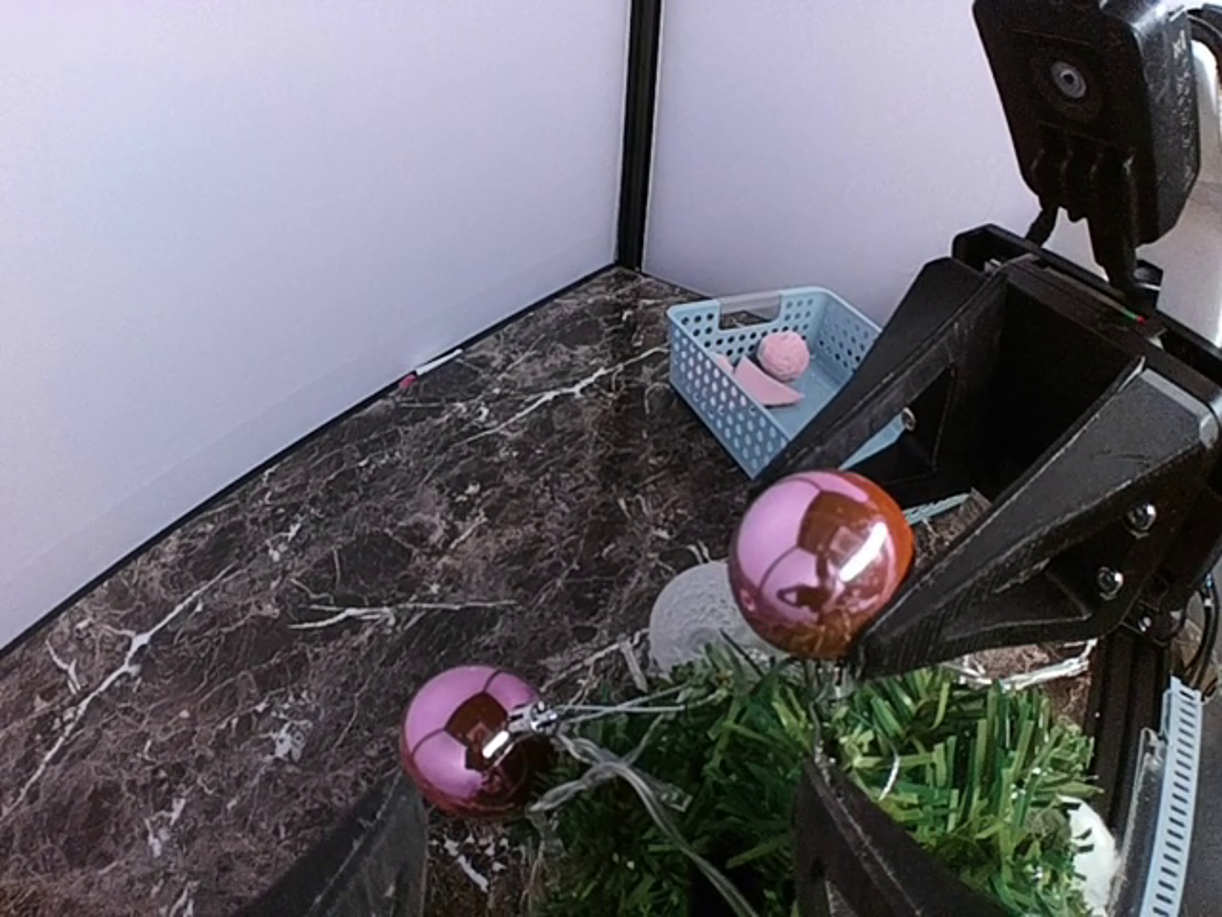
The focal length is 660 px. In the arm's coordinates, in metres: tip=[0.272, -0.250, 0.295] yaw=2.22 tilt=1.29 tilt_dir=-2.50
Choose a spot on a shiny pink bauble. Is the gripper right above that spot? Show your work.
Shiny pink bauble: at (821, 553)
Spot straight below the gripper: (599, 879)
Offset right in the picture ≈ 0.037 m
Offset up in the picture ≈ 0.039 m
Picture right, in the arm's axes = (cos(yaw), sin(yaw)) = (cos(2.22), sin(2.22)) = (-0.605, 0.797)
Picture up, in the arm's axes = (-sin(yaw), cos(yaw)) = (-0.797, -0.605)
Move = offset right × picture right + offset up × picture up = 0.037 × (-0.605, 0.797) + 0.039 × (-0.797, -0.605) = (-0.053, 0.006) m
Goal = tip + move = (0.272, -0.250) + (-0.053, 0.006) = (0.219, -0.244) m
Length of the move = √((-0.053)² + 0.006²) = 0.053 m
Lined up (within 0.02 m)? 0.053 ≥ 0.02, so no
